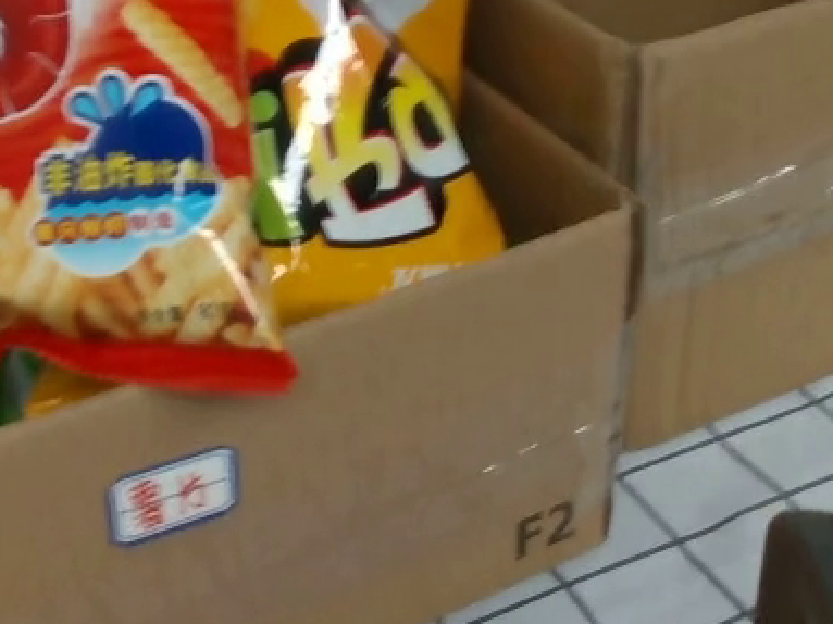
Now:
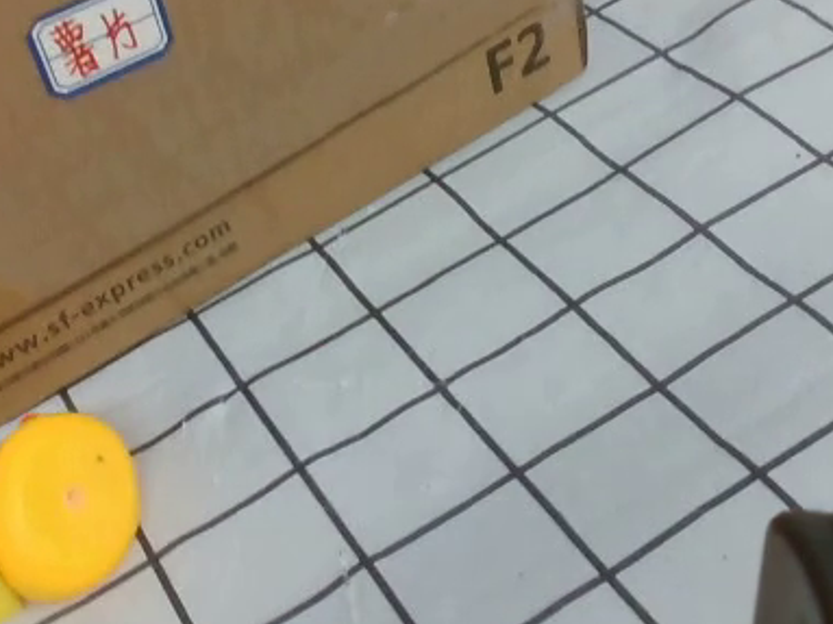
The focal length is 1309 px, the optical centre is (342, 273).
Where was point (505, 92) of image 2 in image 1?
[527, 557]
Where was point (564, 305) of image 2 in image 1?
out of view
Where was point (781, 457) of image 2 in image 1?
out of view
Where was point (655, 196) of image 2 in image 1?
out of view
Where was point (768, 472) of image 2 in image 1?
out of view
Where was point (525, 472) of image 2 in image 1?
out of view
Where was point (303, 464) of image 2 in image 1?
out of view
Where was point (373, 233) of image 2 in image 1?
out of view
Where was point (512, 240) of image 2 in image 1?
out of view
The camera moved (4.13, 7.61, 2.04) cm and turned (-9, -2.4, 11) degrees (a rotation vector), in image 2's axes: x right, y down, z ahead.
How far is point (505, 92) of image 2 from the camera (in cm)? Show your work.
Match in image 1: (527, 557)
Lens distortion: small
With the camera's turn undone = (527, 557) rotated by (9, 2.4, -11) degrees = (610, 305)
Parallax in y = 305 − 92 = 213 px
Pixels from centre = 305 − 273 = 32 px
Depth = (focal length × move down − pixels from centre × move ahead) / parallax = (1309 × 7.61 − 32 × 2.04) / 213 = (9961.49 − 65.28) / 213 = 9896.21 / 213 = 46.5 cm
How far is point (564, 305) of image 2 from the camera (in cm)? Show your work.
Match in image 1: out of view, so can't triangulate
Depth by eye ≈ 40.7 cm
